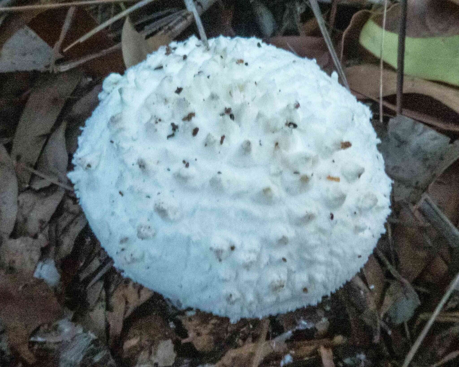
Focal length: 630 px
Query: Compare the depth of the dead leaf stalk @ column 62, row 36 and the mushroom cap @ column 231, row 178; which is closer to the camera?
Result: the mushroom cap
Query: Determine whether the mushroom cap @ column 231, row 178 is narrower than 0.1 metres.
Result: yes
